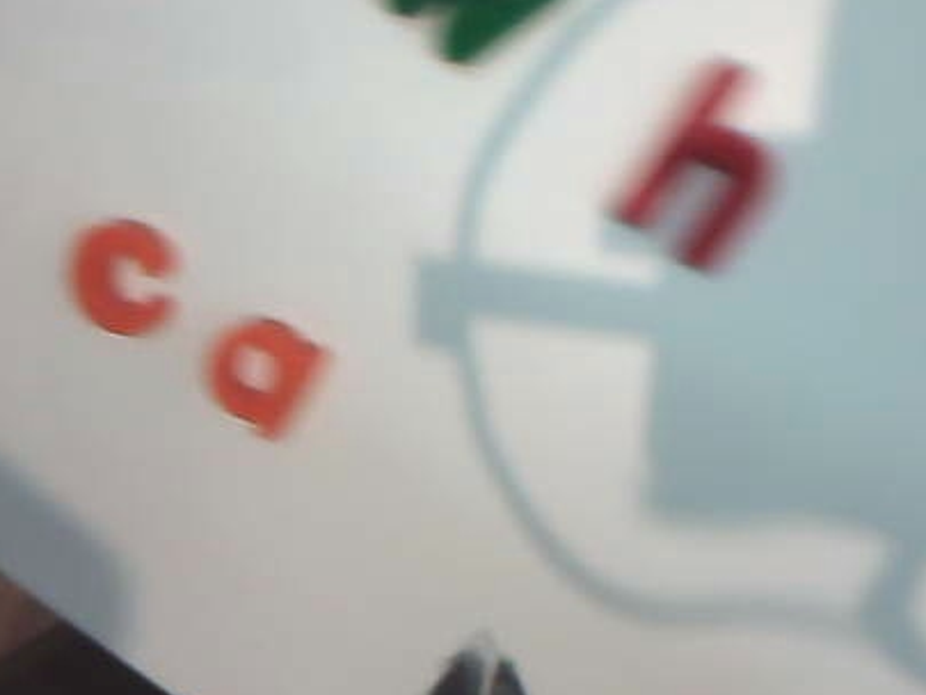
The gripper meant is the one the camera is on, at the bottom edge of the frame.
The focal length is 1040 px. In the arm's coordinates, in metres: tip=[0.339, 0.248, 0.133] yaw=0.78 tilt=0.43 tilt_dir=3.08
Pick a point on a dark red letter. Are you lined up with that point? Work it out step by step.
Dark red letter: pixel (700, 140)
Where the gripper would land: (693, 376)
Offset right in the picture ~ 0.000 m
Offset up in the picture ~ 0.042 m
Picture right, in the arm's axes = (cos(yaw), sin(yaw)) = (cos(0.78), sin(0.78)) = (0.711, 0.703)
Picture up, in the arm's axes = (-sin(yaw), cos(yaw)) = (-0.703, 0.711)
Move = offset right * picture right + offset up * picture up = 0.000 * (0.711, 0.703) + 0.042 * (-0.703, 0.711) = (-0.030, 0.030) m
Target = tip + move = (0.339, 0.248) + (-0.030, 0.030) = (0.309, 0.278) m
Length of the move = sqrt((-0.030)**2 + 0.030**2) = 0.042 m
Lined up (within 0.02 m)? 0.042 >= 0.02, so no
